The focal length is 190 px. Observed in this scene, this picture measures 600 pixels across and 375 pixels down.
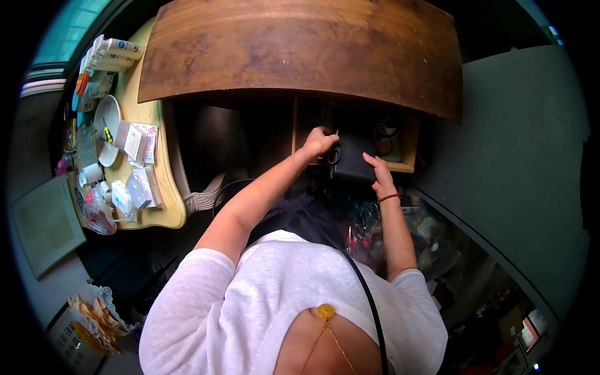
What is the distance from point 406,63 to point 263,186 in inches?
16.04

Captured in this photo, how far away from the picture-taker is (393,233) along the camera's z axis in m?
0.400

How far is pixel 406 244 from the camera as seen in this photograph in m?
0.381

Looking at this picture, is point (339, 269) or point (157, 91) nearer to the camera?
point (339, 269)

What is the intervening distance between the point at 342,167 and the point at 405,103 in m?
0.216

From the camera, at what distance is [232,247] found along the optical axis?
25.9cm

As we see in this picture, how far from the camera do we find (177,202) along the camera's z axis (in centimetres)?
56.1

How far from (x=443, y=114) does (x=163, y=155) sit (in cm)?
81.6

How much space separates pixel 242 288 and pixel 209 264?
0.164ft

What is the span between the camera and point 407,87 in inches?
13.06

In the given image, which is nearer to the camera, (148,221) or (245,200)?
(245,200)

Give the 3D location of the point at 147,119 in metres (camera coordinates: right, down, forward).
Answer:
(-0.532, -0.229, 0.477)

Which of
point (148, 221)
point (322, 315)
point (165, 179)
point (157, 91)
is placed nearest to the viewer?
point (322, 315)

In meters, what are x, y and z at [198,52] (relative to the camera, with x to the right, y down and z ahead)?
(-0.248, -0.320, 0.329)

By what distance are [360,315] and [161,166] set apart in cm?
68.4

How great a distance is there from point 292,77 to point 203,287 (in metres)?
0.384

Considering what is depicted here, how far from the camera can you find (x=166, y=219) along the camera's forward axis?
580 mm

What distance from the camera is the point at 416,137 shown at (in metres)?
0.524

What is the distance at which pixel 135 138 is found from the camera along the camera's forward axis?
46.0cm

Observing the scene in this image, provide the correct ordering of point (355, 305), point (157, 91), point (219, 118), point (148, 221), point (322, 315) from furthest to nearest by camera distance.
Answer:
point (219, 118), point (148, 221), point (157, 91), point (355, 305), point (322, 315)

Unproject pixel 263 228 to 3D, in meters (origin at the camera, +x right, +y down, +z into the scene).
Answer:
(-0.082, 0.091, 0.402)

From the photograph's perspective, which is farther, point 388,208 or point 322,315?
point 388,208

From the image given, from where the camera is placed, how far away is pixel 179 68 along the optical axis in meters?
0.341
